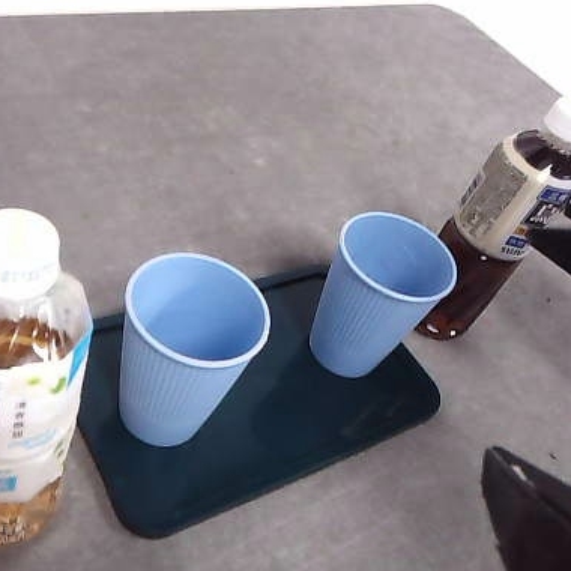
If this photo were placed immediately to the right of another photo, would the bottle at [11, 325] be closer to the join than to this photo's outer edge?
Yes.
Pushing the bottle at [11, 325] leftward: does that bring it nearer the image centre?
No.
